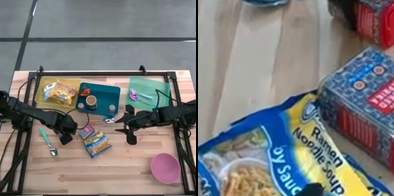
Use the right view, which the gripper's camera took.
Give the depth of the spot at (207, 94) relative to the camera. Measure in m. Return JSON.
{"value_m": 0.381}

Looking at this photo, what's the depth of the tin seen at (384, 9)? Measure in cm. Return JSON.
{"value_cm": 36.2}

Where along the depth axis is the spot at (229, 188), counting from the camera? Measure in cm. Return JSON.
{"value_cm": 28.4}

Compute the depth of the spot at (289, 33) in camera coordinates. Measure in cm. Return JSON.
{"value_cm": 42.5}

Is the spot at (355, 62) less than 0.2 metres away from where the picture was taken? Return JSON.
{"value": false}

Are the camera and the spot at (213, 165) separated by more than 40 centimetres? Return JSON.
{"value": false}

